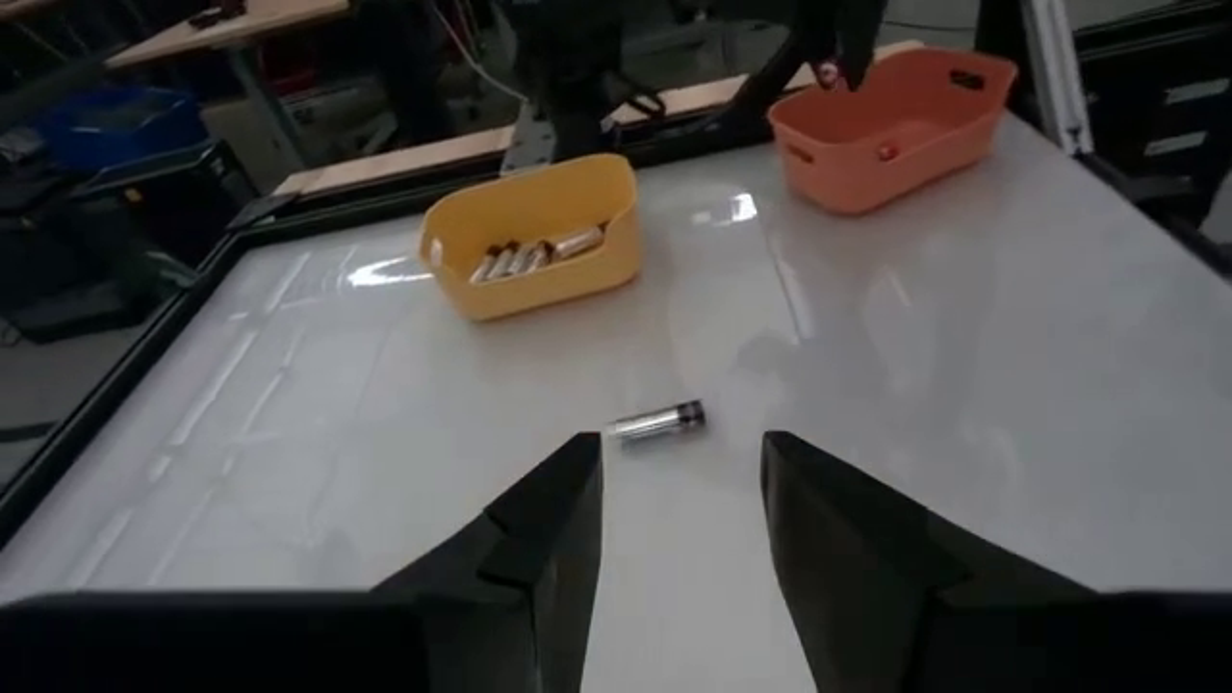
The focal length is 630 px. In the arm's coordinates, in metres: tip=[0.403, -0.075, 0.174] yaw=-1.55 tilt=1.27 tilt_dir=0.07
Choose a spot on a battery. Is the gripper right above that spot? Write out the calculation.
Battery: pixel (665, 422)
Where the gripper would land: below the image
Error right in the image ≈ -0.014 m
Error up in the image ≈ 0.159 m
Image right, in the arm's axes = (cos(yaw), sin(yaw)) = (cos(-1.55), sin(-1.55)) = (0.021, -1.000)
Image up, in the arm's axes = (-sin(yaw), cos(yaw)) = (1.000, 0.021)
Move = error right × image right + error up × image up = -0.014 × (0.021, -1.000) + 0.159 × (1.000, 0.021) = (0.159, 0.017) m
New position = tip + move = (0.403, -0.075) + (0.159, 0.017) = (0.562, -0.058) m
Distance to move = √(0.159² + 0.017²) = 0.160 m
Lined up (within 0.02 m)? 0.160 ≥ 0.02, so no
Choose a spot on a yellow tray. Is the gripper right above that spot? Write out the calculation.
Yellow tray: pixel (570, 195)
Where the gripper would land: below the image
Error right in the image ≈ -0.068 m
Error up in the image ≈ 0.373 m
Image right, in the arm's axes = (cos(yaw), sin(yaw)) = (cos(-1.55), sin(-1.55)) = (0.021, -1.000)
Image up, in the arm's axes = (-sin(yaw), cos(yaw)) = (1.000, 0.021)
Move = error right × image right + error up × image up = -0.068 × (0.021, -1.000) + 0.373 × (1.000, 0.021) = (0.372, 0.076) m
New position = tip + move = (0.403, -0.075) + (0.372, 0.076) = (0.775, 0.001) m
Distance to move = √(0.372² + 0.076²) = 0.380 m
Lined up (within 0.02 m)? 0.380 ≥ 0.02, so no
